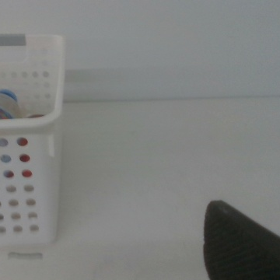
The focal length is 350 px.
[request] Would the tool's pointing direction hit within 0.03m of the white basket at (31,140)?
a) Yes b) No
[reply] b
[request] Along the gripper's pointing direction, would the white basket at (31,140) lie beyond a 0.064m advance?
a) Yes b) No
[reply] a
